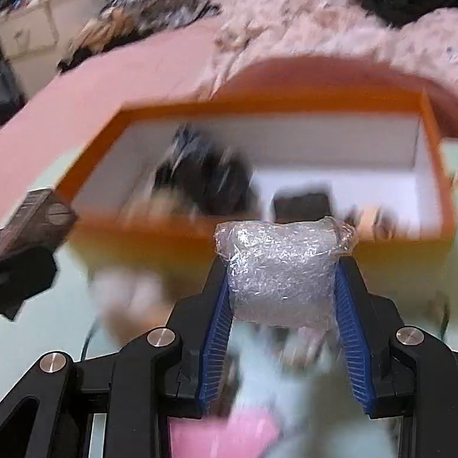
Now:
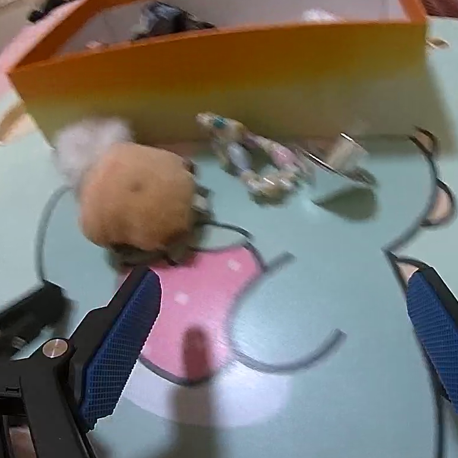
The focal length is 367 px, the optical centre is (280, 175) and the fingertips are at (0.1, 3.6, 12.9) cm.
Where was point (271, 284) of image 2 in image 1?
[289, 448]
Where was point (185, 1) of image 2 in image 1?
[215, 129]
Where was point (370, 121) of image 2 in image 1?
[392, 295]
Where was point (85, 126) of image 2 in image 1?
[122, 274]
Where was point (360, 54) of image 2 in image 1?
[390, 254]
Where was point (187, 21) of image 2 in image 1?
[218, 160]
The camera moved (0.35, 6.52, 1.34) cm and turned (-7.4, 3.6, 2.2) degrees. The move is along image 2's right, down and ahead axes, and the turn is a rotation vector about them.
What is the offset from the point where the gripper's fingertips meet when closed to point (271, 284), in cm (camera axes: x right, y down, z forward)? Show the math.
Same point in image 1: (289, 448)
Lens distortion: too large to triangulate
Depth ≈ 13.9 cm
Right of the camera ≈ -0.4 cm
Down from the camera ≈ 4.3 cm
From the fingertips = (right, down, depth) − fingertips = (-0.4, 4.3, 13.9) − (0.1, 3.6, 12.9) = (-0.5, 0.7, 1.0) cm
Would closing now pinch that exact spot? maybe
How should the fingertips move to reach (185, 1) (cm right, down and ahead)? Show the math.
Same point in image 1: (215, 129)
Lens distortion: too large to triangulate
Depth ≈ 25.5 cm
Right of the camera ≈ -7.4 cm
Down from the camera ≈ -13.6 cm
From the fingertips = (right, down, depth) − fingertips = (-7.4, -13.6, 25.5) − (0.1, 3.6, 12.9) = (-7.5, -17.2, 12.6) cm
Would closing now pinch that exact spot? no
